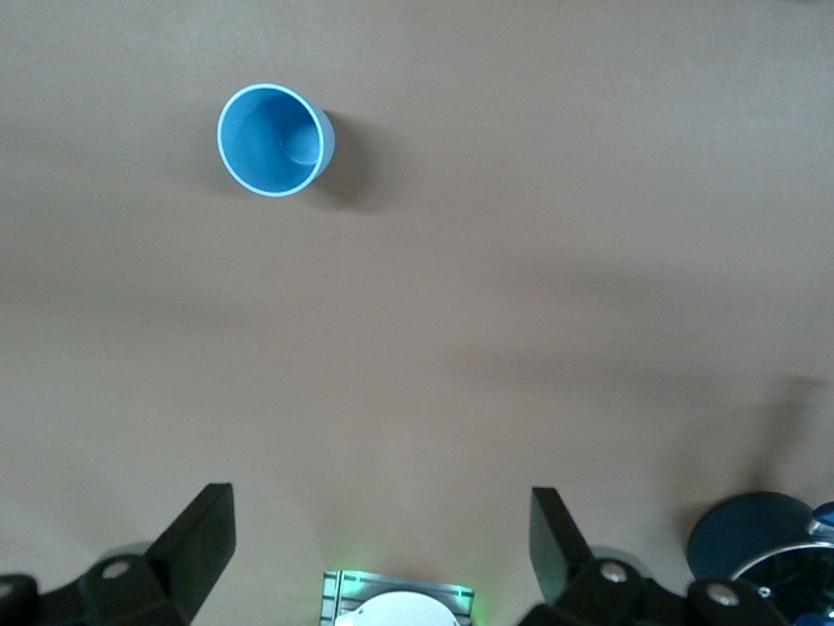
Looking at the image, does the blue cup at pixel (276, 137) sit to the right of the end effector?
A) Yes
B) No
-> B
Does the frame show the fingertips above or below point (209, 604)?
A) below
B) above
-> B
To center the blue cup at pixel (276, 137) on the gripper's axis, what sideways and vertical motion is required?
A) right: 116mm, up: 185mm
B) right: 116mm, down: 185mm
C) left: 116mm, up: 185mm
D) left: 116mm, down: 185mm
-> C
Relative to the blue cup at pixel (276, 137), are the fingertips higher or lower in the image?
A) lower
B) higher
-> A
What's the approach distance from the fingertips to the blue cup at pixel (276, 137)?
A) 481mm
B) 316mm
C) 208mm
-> B
